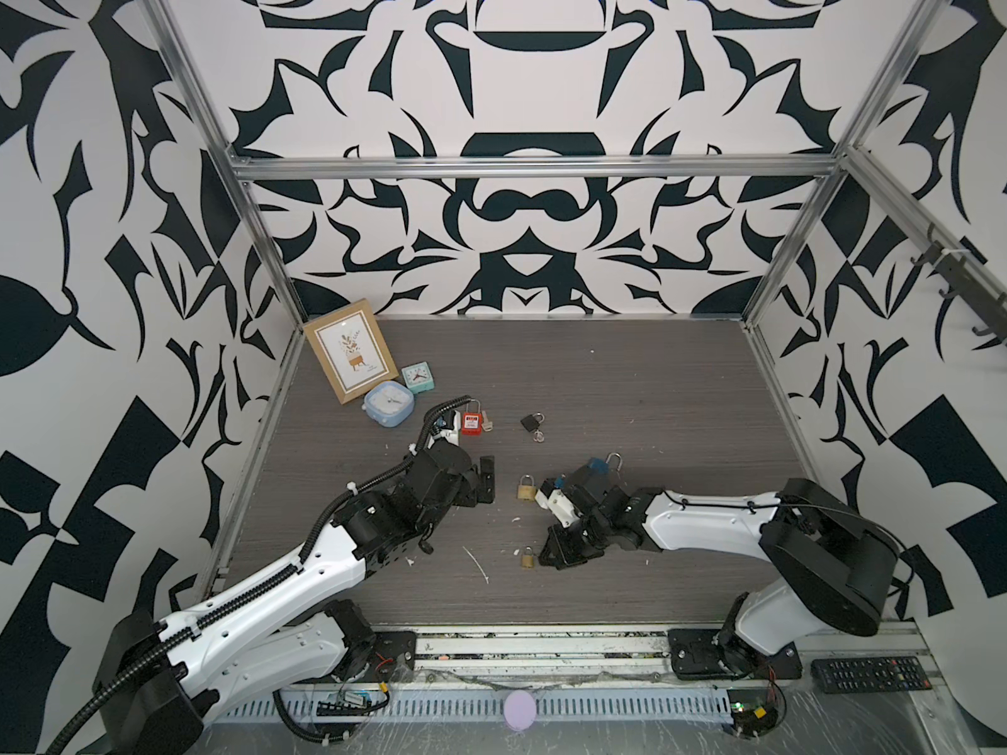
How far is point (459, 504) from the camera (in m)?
0.703
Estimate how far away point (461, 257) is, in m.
1.148
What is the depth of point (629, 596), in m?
0.822
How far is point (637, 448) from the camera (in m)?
1.008
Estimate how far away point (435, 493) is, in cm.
56.2
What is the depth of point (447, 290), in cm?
123.1
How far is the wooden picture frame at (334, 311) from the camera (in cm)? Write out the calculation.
Real size ~ 13.9 cm
Opposite edges: (303, 325), (364, 297)
Size in the image = sqrt((364 - 303)**2 + (325 - 297)**2) = 67 px
Focal length ~ 480 px
Distance from the camera = focal length * real size / size in the image = 480 * 13.9 / 67 = 99.6 cm
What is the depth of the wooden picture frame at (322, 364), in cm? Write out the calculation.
Real size ~ 19.0 cm
Opposite edges: (303, 325), (342, 404)
Size in the image = sqrt((342 - 303)**2 + (404 - 325)**2) = 88 px
Distance from the camera = focal length * real size / size in the image = 480 * 19.0 / 88 = 103.6 cm
